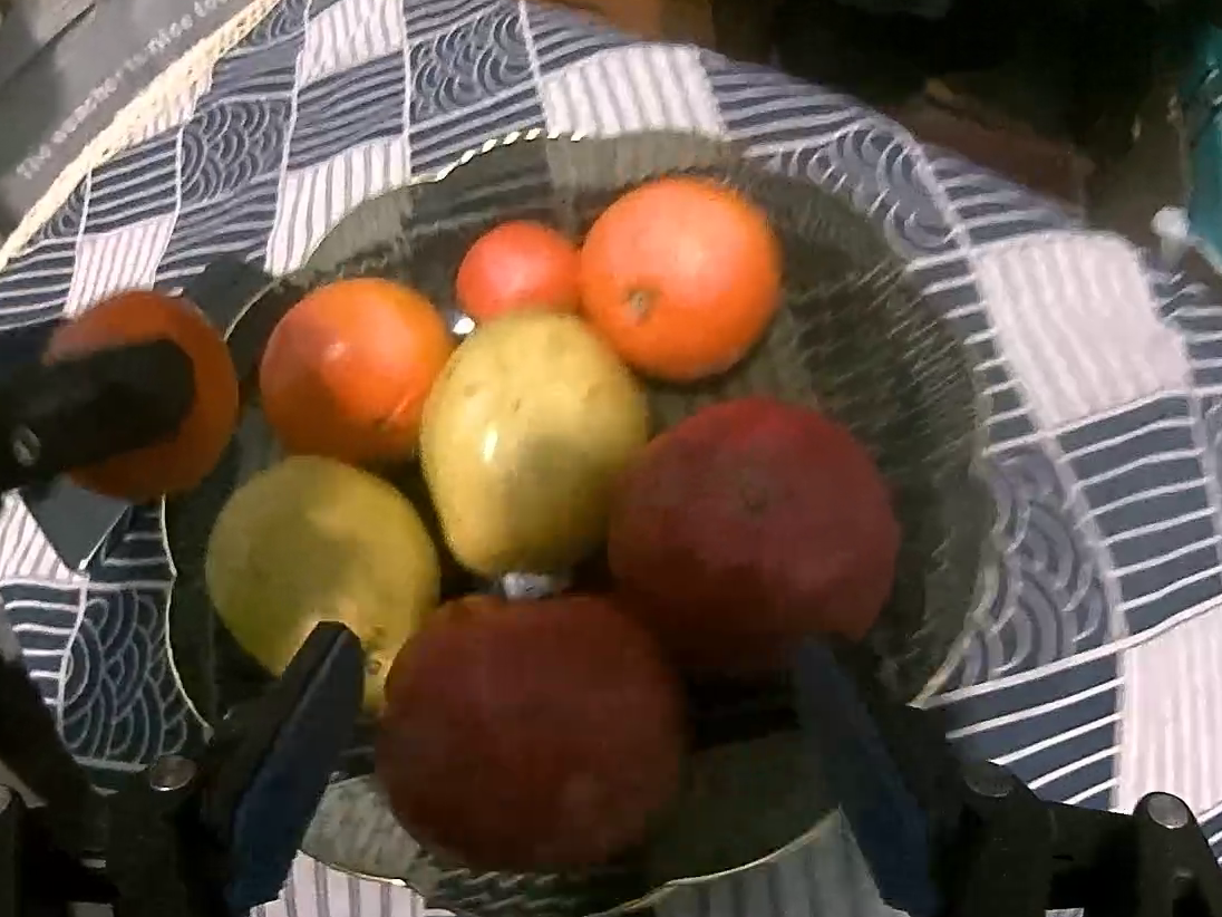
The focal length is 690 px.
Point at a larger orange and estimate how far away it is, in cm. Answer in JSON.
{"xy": [684, 259], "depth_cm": 18.6}
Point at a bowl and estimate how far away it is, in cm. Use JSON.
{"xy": [857, 344], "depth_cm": 20.0}
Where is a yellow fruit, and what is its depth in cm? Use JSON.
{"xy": [312, 540], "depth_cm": 16.2}
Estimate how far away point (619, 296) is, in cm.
19.5
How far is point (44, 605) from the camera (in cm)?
22.0
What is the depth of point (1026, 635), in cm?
15.8
